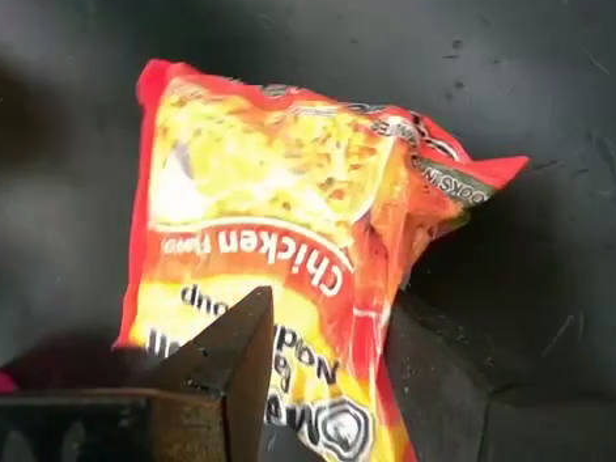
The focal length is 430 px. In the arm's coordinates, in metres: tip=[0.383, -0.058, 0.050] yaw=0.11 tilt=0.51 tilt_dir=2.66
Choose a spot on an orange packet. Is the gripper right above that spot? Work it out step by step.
Orange packet: pixel (323, 382)
Where the gripper would land: (328, 304)
Gap right in the picture ≈ 0.000 m
Gap up in the picture ≈ -0.019 m
Picture right, in the arm's axes = (cos(yaw), sin(yaw)) = (cos(0.11), sin(0.11)) = (0.994, 0.110)
Picture up, in the arm's axes = (-sin(yaw), cos(yaw)) = (-0.110, 0.994)
Move = gap right × picture right + gap up × picture up = 0.000 × (0.994, 0.110) + (-0.019) × (-0.110, 0.994) = (0.002, -0.019) m
Target = tip + move = (0.383, -0.058) + (0.002, -0.019) = (0.385, -0.077) m
Distance to move = √(0.002² + (-0.019)²) = 0.019 m
Lined up (within 0.02 m)? 0.019 < 0.02, so yes
